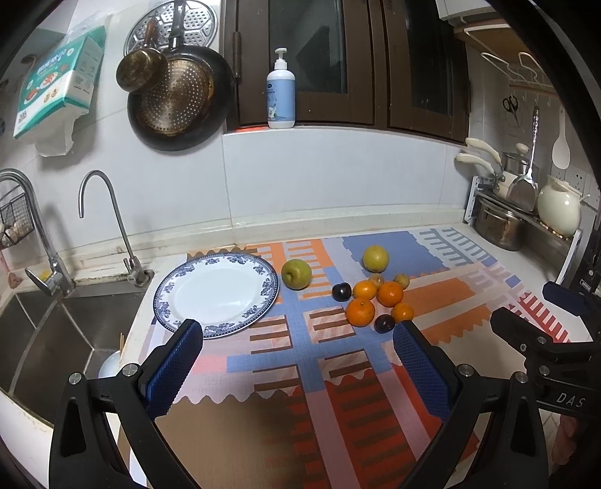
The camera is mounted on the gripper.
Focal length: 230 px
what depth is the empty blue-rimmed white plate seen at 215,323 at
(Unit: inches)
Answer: That's 12.0in.
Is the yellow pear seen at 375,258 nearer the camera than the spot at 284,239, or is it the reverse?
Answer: The yellow pear seen at 375,258 is nearer the lens.
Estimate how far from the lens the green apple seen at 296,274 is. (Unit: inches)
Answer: That's 14.1in.
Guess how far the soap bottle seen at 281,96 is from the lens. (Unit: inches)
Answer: Estimated at 15.2in.
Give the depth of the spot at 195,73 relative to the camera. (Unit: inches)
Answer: The depth is 11.2in.
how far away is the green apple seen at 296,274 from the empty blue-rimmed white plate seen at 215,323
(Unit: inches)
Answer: About 5.7in apart.
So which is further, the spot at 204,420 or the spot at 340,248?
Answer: That's the spot at 340,248.
